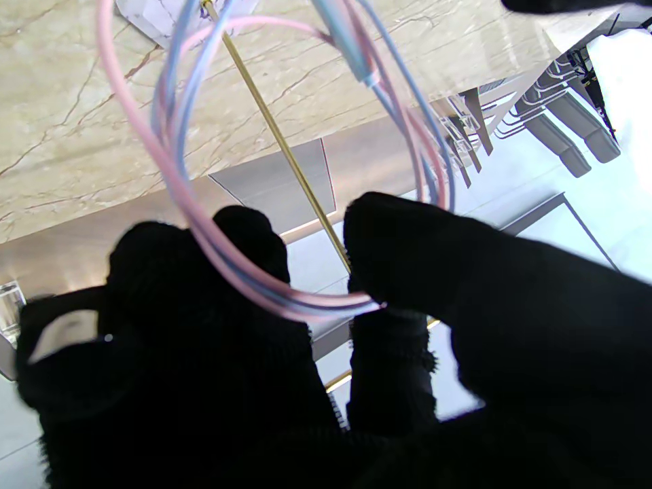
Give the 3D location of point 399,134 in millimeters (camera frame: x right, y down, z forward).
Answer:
(139, -214, 739)

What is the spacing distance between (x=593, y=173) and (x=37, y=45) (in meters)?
1.262

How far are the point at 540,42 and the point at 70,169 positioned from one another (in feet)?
2.635

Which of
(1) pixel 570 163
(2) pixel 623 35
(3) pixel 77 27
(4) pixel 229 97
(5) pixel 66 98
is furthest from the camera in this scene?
(2) pixel 623 35

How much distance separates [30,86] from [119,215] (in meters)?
0.251

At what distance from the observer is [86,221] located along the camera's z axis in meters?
0.434

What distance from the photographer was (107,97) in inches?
10.79

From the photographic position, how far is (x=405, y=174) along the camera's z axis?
0.730 m

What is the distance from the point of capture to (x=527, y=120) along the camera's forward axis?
1056mm

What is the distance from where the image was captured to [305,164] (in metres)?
0.624

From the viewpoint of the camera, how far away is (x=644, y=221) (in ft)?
3.649

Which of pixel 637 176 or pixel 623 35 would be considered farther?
pixel 623 35

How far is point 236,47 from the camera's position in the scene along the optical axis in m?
0.300

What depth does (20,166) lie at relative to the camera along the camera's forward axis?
0.951 feet

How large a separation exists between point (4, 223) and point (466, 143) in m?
0.898

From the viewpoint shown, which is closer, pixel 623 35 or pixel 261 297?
pixel 261 297

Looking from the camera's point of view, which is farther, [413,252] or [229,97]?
[229,97]

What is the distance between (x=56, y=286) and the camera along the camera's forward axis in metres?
0.424

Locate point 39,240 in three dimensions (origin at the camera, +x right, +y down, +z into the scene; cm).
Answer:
(-34.9, -0.5, 41.4)

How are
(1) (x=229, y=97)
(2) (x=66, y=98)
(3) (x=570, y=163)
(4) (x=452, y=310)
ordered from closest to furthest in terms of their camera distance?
(4) (x=452, y=310) → (2) (x=66, y=98) → (1) (x=229, y=97) → (3) (x=570, y=163)

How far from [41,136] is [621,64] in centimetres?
500.9

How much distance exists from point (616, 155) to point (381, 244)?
4.313 feet

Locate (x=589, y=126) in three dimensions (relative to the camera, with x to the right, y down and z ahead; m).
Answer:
(0.715, -0.323, 1.091)
